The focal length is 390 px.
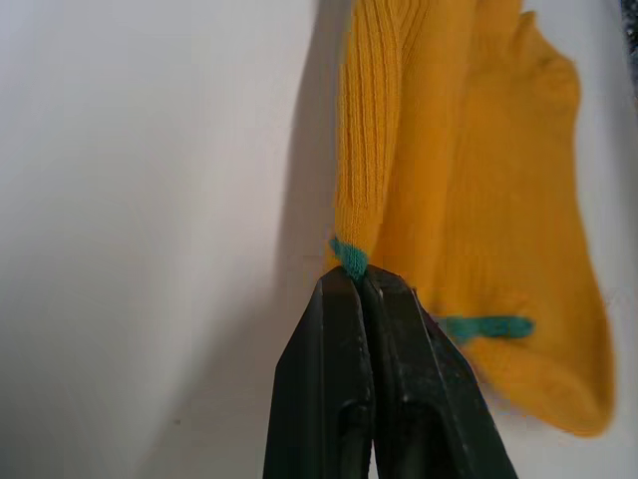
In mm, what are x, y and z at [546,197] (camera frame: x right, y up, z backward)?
(97, 17, -168)

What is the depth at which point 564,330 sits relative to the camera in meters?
0.139

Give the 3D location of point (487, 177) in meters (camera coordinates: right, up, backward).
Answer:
(0.064, 0.023, -0.150)

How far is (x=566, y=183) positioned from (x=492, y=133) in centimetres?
4.8

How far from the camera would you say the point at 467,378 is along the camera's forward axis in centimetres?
6.2

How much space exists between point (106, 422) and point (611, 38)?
35.2 cm

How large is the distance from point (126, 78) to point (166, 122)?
18 millimetres

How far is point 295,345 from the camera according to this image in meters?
0.067

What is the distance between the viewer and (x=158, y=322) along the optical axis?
9.8cm

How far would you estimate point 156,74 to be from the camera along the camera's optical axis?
0.395 ft

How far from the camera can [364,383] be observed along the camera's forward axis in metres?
0.058

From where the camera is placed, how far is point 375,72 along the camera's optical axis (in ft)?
0.343

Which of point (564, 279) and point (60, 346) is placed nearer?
point (60, 346)

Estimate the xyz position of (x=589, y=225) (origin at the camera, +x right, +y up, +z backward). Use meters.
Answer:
(0.129, 0.006, -0.187)

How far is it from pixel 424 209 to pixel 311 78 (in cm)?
6.4

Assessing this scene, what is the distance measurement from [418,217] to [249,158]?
0.176 feet

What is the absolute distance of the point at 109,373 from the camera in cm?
9.2

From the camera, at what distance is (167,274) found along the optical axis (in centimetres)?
10.3

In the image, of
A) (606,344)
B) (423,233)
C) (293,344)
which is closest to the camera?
(293,344)

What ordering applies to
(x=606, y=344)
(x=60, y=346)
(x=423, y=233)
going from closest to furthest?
(x=60, y=346) → (x=423, y=233) → (x=606, y=344)

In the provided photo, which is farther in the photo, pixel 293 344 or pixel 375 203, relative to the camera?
pixel 375 203

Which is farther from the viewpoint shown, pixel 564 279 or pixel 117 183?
pixel 564 279

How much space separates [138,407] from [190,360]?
0.015 m
